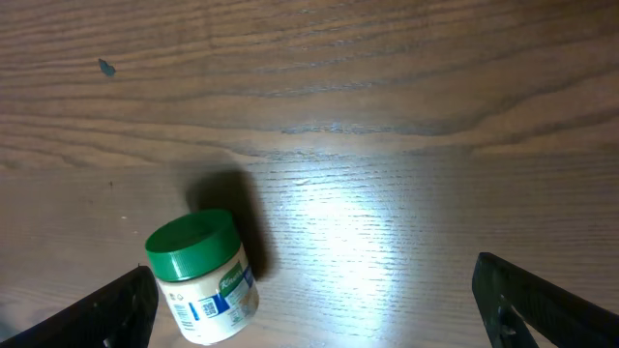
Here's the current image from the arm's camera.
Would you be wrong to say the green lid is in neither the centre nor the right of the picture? no
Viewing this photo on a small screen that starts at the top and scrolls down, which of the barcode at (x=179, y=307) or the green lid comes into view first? the green lid
